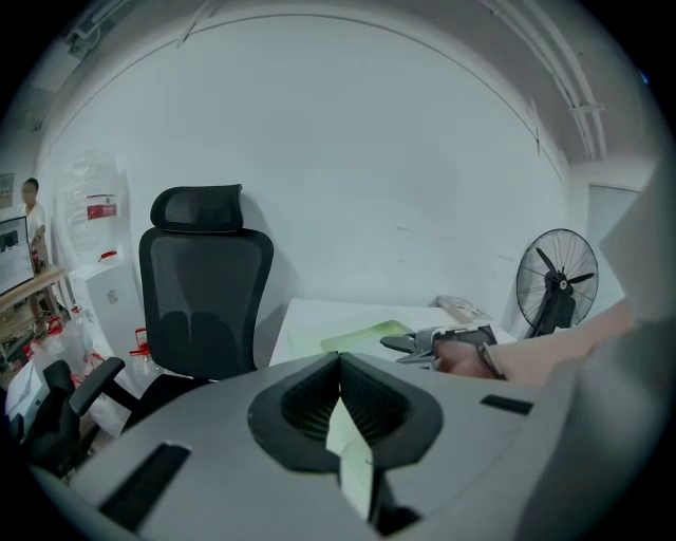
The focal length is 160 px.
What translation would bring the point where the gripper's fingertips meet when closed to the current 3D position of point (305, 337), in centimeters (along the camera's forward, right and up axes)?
(21.1, -7.5, -8.7)

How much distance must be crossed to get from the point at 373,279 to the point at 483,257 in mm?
680

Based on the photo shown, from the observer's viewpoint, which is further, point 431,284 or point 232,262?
point 431,284

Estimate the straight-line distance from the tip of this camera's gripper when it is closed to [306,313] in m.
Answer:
0.427

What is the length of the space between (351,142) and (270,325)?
0.794m

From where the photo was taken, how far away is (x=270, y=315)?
2.065ft

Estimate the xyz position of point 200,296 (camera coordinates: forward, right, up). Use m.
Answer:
(0.430, -0.455, -0.083)

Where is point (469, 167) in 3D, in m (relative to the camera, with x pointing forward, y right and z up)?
(0.553, 0.630, 0.498)

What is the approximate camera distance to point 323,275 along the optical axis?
61.2cm

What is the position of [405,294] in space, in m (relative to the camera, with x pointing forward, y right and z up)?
(0.693, 0.308, -0.104)

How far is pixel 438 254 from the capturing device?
660 mm

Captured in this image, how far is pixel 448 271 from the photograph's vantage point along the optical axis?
27.40 inches

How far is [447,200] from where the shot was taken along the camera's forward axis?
1.934 feet

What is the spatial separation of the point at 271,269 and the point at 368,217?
0.411 meters

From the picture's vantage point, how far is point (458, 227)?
2.088 ft

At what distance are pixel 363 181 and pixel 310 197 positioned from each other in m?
0.203

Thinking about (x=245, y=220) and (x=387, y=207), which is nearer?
(x=245, y=220)

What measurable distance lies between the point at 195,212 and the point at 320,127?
51.2 cm

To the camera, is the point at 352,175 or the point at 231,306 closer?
the point at 231,306

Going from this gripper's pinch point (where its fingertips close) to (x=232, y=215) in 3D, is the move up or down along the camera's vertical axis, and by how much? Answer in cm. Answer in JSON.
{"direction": "up", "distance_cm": 22.2}

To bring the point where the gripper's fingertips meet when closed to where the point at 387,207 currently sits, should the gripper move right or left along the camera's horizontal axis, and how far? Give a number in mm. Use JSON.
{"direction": "right", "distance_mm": 180}

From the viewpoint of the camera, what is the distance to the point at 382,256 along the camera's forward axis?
62.4cm

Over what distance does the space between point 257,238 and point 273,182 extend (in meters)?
0.210

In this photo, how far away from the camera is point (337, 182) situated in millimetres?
518

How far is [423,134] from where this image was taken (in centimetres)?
49.0
